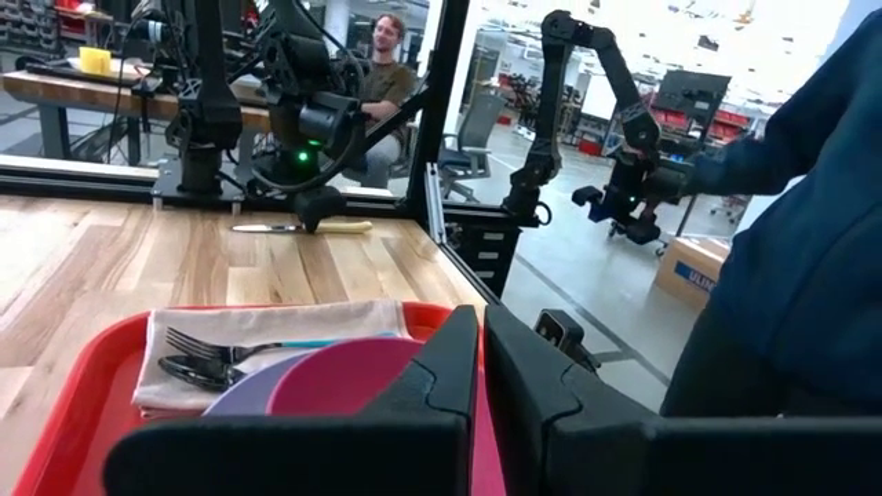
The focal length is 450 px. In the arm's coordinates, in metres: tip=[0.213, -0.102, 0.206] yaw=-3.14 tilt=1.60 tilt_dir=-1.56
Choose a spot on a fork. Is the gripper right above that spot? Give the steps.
Fork: pixel (230, 356)
Going straight down, the gripper lands: below the picture
Offset right in the picture ≈ -0.166 m
Offset up in the picture ≈ 0.245 m
Picture right, in the arm's axes = (cos(yaw), sin(yaw)) = (cos(-3.14), sin(-3.14)) = (-1.000, -0.002)
Picture up, in the arm's axes = (-sin(yaw), cos(yaw)) = (0.002, -1.000)
Move = offset right · picture right + offset up · picture up = -0.166 · (-1.000, -0.002) + 0.245 · (0.002, -1.000) = (0.166, -0.245) m
Goal = tip + move = (0.213, -0.102) + (0.166, -0.245) = (0.379, -0.347) m
Length of the move = √(0.166² + (-0.245)²) = 0.296 m
Lined up (within 0.02 m)? 0.296 ≥ 0.02, so no
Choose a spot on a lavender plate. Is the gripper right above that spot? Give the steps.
Lavender plate: pixel (243, 400)
Going straight down, the gripper lands: below the picture
Offset right in the picture ≈ -0.124 m
Offset up in the picture ≈ 0.171 m
Picture right, in the arm's axes = (cos(yaw), sin(yaw)) = (cos(-3.14), sin(-3.14)) = (-1.000, -0.002)
Picture up, in the arm's axes = (-sin(yaw), cos(yaw)) = (0.002, -1.000)
Move = offset right · picture right + offset up · picture up = -0.124 · (-1.000, -0.002) + 0.171 · (0.002, -1.000) = (0.124, -0.171) m
Goal = tip + move = (0.213, -0.102) + (0.124, -0.171) = (0.337, -0.273) m
Length of the move = √(0.124² + (-0.171)²) = 0.211 m
Lined up (within 0.02 m)? 0.211 ≥ 0.02, so no
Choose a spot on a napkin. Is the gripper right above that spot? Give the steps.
Napkin: pixel (167, 397)
Going straight down, the gripper lands: below the picture
Offset right in the picture ≈ -0.182 m
Offset up in the picture ≈ 0.178 m
Picture right, in the arm's axes = (cos(yaw), sin(yaw)) = (cos(-3.14), sin(-3.14)) = (-1.000, -0.002)
Picture up, in the arm's axes = (-sin(yaw), cos(yaw)) = (0.002, -1.000)
Move = offset right · picture right + offset up · picture up = -0.182 · (-1.000, -0.002) + 0.178 · (0.002, -1.000) = (0.182, -0.178) m
Goal = tip + move = (0.213, -0.102) + (0.182, -0.178) = (0.395, -0.280) m
Length of the move = √(0.182² + (-0.178)²) = 0.255 m
Lined up (within 0.02 m)? 0.255 ≥ 0.02, so no
